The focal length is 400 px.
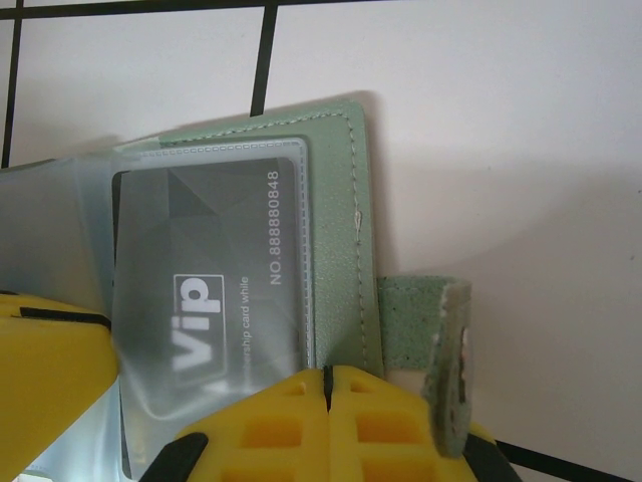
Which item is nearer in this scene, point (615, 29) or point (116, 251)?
point (615, 29)

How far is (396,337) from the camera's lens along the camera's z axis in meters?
0.091

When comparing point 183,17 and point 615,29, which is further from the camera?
point 183,17

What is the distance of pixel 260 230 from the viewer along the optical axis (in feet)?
0.317

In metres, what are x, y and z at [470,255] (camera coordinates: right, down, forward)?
(0.033, 0.002, 0.088)

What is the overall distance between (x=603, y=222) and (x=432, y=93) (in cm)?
4.5

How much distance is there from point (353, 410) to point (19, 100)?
15.3cm

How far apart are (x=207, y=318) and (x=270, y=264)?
2.2 centimetres

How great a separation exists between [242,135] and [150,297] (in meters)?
0.049

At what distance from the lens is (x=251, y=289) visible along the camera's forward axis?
9.7 centimetres

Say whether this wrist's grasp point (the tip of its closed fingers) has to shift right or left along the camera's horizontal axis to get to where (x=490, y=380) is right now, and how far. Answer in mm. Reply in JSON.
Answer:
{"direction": "right", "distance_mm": 35}

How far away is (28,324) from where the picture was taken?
0.283ft

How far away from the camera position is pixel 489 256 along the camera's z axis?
86 mm

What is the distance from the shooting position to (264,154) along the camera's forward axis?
9.7 centimetres

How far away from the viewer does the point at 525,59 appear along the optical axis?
0.084m

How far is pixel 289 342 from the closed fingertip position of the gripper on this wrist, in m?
0.015

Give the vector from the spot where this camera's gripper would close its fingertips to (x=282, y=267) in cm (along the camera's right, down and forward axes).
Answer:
(-1.1, -2.9, 0.3)

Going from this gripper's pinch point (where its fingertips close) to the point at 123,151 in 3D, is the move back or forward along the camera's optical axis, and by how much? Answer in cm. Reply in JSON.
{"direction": "forward", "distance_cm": 2.1}

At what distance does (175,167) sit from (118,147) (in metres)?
0.029

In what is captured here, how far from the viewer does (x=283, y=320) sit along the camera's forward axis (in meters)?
0.096

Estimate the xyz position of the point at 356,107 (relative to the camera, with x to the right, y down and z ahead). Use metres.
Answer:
(0.009, -0.033, 0.094)

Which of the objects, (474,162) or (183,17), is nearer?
(474,162)

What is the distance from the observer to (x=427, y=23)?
0.296 feet

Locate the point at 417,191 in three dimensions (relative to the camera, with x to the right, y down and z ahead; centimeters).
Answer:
(2.2, -1.2, 9.2)

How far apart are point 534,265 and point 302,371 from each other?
0.179 ft
